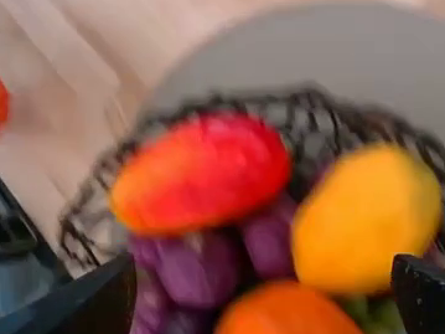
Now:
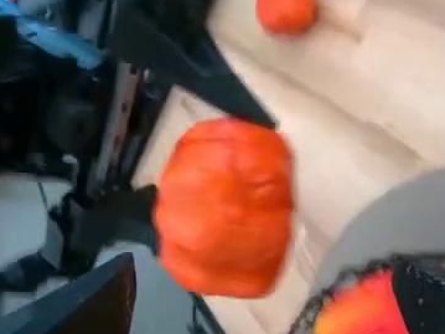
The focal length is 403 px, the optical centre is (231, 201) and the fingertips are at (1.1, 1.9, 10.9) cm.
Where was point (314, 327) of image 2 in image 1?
[111, 193]
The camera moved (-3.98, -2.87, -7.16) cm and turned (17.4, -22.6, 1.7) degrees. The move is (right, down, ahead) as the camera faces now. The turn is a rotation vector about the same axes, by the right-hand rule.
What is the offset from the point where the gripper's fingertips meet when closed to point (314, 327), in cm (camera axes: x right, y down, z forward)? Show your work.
Same point in image 1: (111, 193)
Lens distortion: small
With the camera's turn undone = (111, 193) rotated by (-17.4, 22.6, -1.7) degrees = (275, 319)
Disparity in x = 275 - 314 = -39 px
Pixels from centre = 275 - 231 = 44 px
Depth = (focal length * move right - pixels from centre * move ahead) / disparity = (403 * (-3.98) - 44 * (-7.16)) / (-39) = (-1603.94 - (-315.04)) / (-39) = -1288.9 / (-39) = 33.0 cm
Right of the camera = (x - centre x) * depth / focal length = (314 - 231) * 33.0 / 403 = 6.8 cm
Down from the camera = (y - centre y) * depth / focal length = (327 - 201) * 33.0 / 403 = 10.3 cm
Offset = (right, down, depth) - fingertips = (6.8, 10.3, 33.0) - (1.1, 1.9, 10.9) = (5.7, 8.4, 22.1) cm
Between the fingers? no
